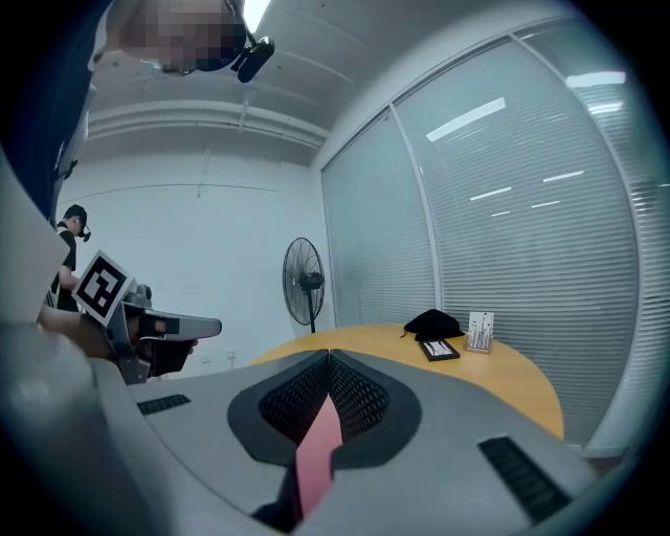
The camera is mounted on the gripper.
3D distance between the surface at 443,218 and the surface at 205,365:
211 centimeters.
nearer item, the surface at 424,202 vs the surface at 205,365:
The surface at 424,202.
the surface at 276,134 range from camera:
132 centimeters.
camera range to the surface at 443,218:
73 centimeters.
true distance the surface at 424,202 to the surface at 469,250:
37 centimeters.
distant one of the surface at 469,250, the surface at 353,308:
The surface at 353,308.
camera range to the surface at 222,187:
129 centimeters.
